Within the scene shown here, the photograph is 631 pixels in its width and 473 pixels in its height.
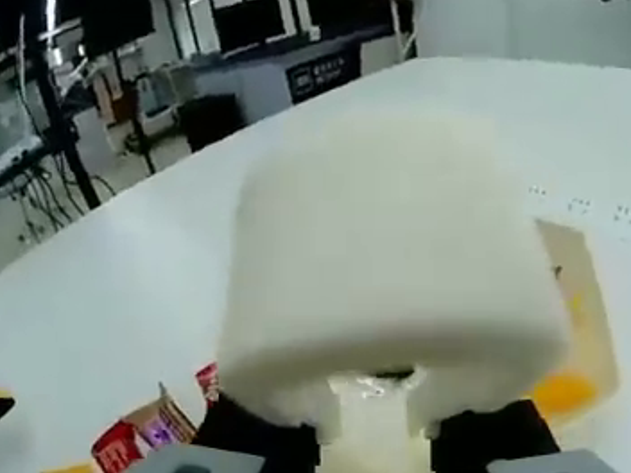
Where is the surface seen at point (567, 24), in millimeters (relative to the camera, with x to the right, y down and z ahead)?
(1511, -1276, 1661)

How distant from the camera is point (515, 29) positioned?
1.871 meters

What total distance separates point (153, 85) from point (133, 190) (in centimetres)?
437.7

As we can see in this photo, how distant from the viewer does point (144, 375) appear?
0.241 metres

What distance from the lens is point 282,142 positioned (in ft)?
1.873

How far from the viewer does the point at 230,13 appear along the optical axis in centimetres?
230.8

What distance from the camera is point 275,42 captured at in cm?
244.2

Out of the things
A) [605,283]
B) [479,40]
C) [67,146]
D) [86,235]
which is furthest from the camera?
[479,40]

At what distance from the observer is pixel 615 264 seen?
0.659 feet

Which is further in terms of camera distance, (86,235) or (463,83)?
(463,83)

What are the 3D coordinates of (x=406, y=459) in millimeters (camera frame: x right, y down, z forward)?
(36, 102, 147)

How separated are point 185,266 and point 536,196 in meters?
0.329

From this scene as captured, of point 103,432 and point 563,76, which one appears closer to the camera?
point 103,432

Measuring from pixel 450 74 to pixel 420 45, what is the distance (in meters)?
1.854

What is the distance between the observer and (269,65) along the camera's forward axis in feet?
6.475

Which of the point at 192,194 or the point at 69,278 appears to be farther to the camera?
the point at 192,194

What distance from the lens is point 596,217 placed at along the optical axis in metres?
0.243

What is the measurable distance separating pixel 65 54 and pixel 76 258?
5.474 metres

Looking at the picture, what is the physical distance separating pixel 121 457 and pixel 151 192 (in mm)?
437

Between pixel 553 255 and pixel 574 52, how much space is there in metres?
2.377

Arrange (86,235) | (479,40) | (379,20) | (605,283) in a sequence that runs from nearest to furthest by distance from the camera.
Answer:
(605,283)
(86,235)
(479,40)
(379,20)

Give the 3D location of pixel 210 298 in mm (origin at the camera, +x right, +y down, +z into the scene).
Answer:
(-86, 51, 298)

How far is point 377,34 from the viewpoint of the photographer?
2116 mm
